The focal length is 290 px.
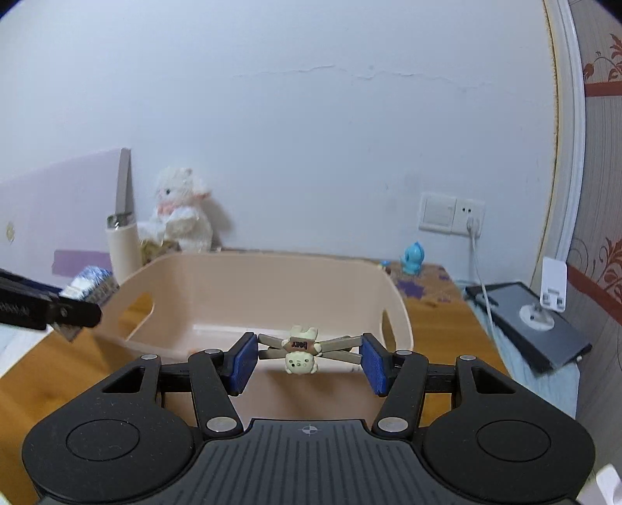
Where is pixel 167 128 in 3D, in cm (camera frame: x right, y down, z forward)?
(-37.2, -37.2, 61.5)

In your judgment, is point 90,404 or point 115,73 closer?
point 90,404

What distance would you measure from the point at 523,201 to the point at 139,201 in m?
1.050

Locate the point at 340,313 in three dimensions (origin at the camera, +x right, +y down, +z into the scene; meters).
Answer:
(0.038, 0.055, 0.380)

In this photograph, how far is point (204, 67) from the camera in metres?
0.543

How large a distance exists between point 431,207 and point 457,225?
0.274ft

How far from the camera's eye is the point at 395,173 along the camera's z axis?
616mm

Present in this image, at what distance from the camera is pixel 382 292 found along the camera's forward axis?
0.327m

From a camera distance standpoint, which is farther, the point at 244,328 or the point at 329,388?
the point at 244,328

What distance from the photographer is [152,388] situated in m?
0.067

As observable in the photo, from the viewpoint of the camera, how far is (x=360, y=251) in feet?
2.304

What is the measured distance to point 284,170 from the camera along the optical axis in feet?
2.102

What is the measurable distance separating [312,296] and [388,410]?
1.031ft

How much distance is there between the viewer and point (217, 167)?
2.137 ft

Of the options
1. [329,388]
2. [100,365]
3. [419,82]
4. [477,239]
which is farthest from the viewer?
[477,239]

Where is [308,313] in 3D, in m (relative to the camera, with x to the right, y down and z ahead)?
(-0.004, 0.055, 0.385)

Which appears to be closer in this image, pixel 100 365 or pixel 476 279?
pixel 100 365

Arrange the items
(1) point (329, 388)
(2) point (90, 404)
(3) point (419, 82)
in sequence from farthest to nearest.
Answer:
(3) point (419, 82) → (1) point (329, 388) → (2) point (90, 404)

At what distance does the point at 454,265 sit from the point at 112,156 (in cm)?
96.8

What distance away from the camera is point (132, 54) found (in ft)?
1.706

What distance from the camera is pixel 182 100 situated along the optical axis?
1.912 feet

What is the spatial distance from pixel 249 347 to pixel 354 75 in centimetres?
63.6

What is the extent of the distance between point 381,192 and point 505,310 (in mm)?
396
